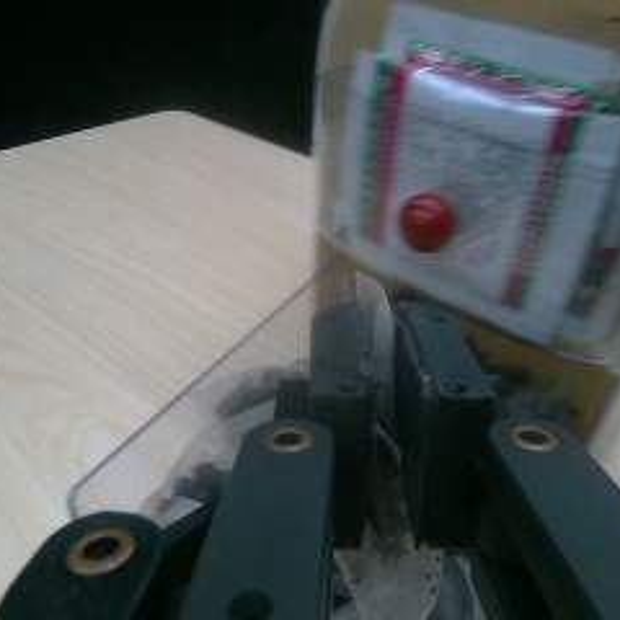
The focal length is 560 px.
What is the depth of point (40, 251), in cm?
39.2
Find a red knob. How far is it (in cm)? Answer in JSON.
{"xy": [424, 226], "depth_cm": 15.9}
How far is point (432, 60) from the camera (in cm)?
17.5
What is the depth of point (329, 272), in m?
0.237
